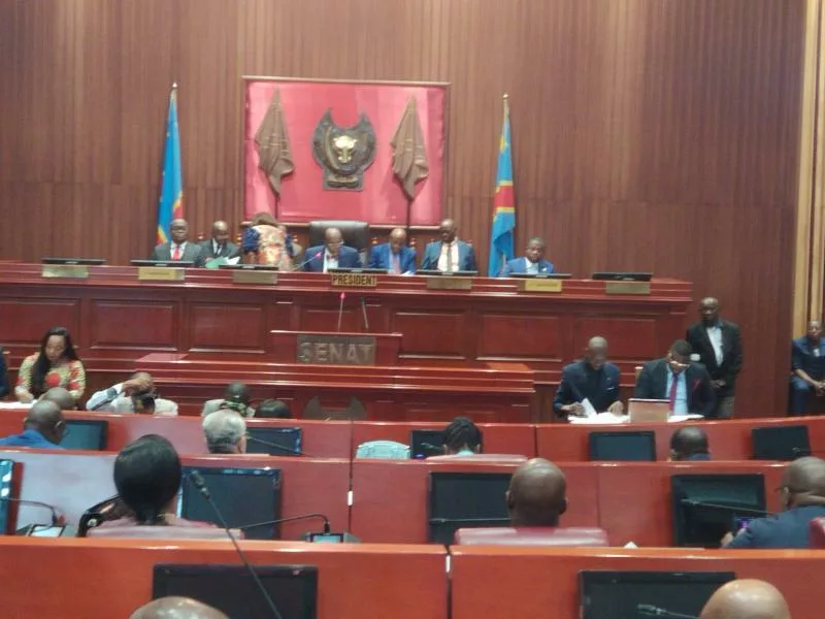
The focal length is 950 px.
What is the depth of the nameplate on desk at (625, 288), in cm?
784.8
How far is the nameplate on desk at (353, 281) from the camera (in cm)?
764.1
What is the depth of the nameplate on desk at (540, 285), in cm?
779.7
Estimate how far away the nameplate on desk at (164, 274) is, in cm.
758.6
